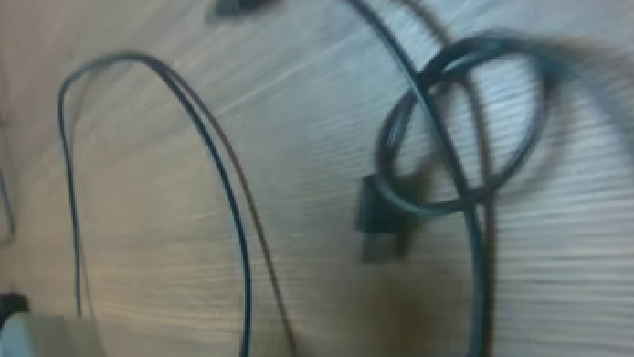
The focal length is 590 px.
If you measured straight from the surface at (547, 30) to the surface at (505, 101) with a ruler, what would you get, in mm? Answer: 20 millimetres
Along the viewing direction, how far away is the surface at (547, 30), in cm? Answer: 14.3 centimetres
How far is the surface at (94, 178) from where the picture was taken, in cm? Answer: 38.3 centimetres
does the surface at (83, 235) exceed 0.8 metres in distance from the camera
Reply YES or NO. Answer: NO
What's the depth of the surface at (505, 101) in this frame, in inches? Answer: 6.0 inches
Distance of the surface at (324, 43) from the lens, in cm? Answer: 20.1 centimetres
